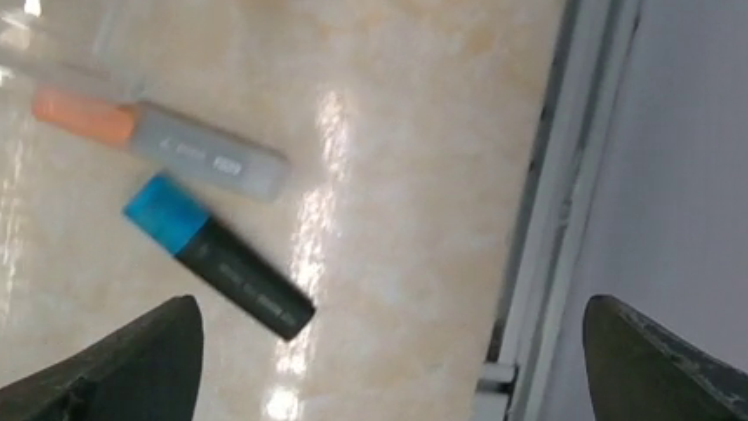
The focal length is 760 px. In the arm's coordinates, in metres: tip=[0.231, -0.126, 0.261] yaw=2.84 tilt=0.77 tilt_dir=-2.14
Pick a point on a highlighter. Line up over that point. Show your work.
Highlighter: pixel (169, 214)
Where the gripper would land: (283, 192)
Offset right in the image: about -0.054 m
Offset up in the image: about -0.009 m
Image right, in the arm's axes = (cos(yaw), sin(yaw)) = (cos(2.84), sin(2.84)) = (-0.955, 0.297)
Image up, in the arm's axes = (-sin(yaw), cos(yaw)) = (-0.297, -0.955)
Move = offset right * image right + offset up * image up = -0.054 * (-0.955, 0.297) + (-0.009) * (-0.297, -0.955) = (0.054, -0.007) m
Goal = tip + move = (0.231, -0.126) + (0.054, -0.007) = (0.285, -0.133) m
Length of the move = sqrt(0.054^2 + (-0.007)^2) = 0.054 m
Lined up before moving (within 0.02 m)? 0.054 >= 0.02, so no
